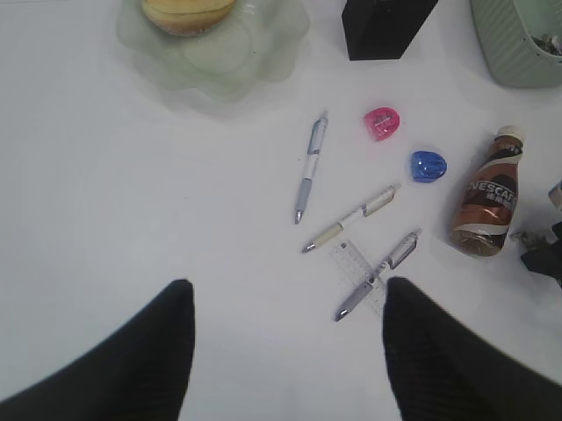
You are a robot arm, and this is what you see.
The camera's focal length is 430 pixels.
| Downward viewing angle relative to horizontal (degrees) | 74 |
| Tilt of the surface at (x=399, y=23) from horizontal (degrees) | 89 |
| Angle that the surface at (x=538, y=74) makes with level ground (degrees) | 82 |
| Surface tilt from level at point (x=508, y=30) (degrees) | 86 |
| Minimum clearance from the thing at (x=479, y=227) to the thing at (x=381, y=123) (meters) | 0.102 |
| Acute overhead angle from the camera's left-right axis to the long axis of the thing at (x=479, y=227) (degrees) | 64 |
